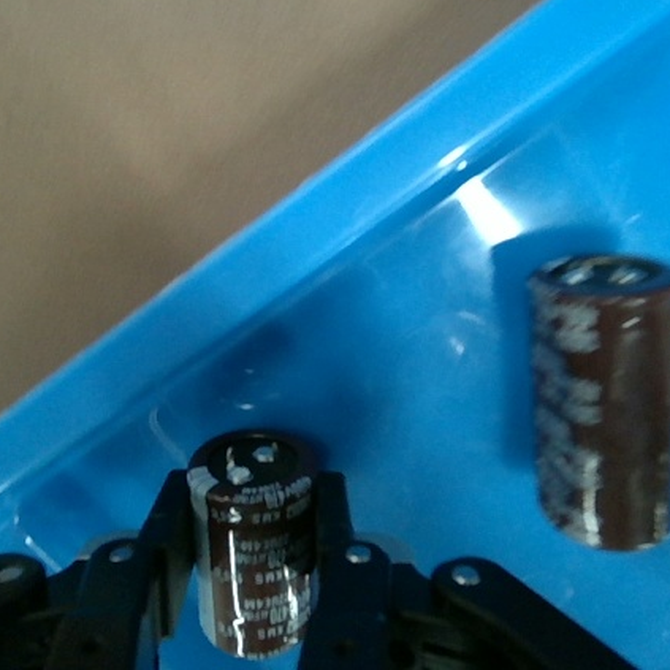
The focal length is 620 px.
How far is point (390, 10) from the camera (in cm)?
13.0
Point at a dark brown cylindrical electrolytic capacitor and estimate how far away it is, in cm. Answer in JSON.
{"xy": [607, 312], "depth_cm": 12.0}
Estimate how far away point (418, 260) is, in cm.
14.4
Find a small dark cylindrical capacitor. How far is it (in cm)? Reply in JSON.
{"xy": [251, 479], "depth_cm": 14.0}
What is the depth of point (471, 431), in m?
0.159
